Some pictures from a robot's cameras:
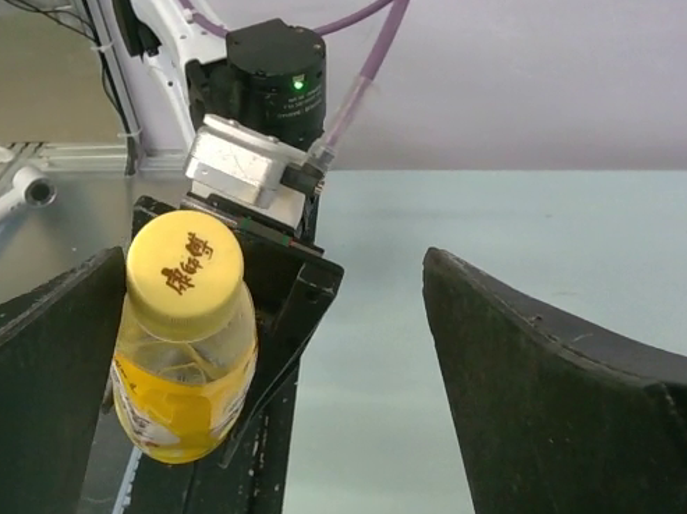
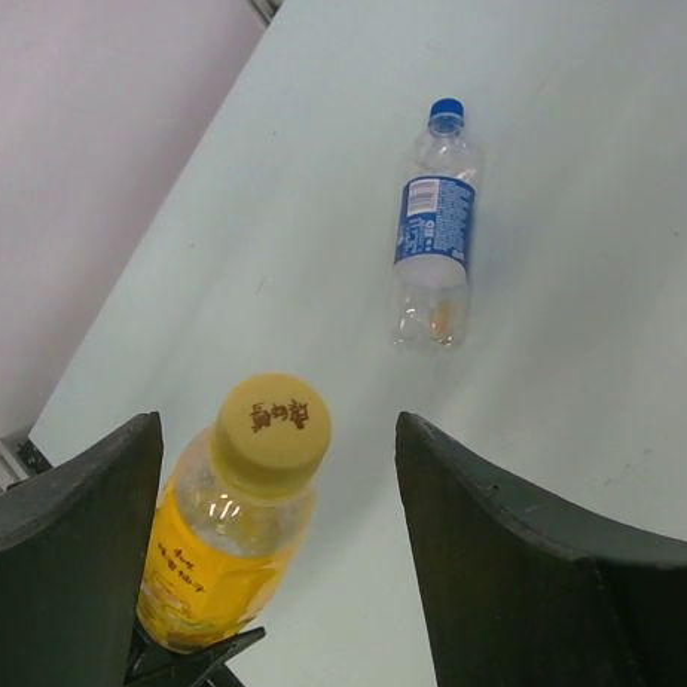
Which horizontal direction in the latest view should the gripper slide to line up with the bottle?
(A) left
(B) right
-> A
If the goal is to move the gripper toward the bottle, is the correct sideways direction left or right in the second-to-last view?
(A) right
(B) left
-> B
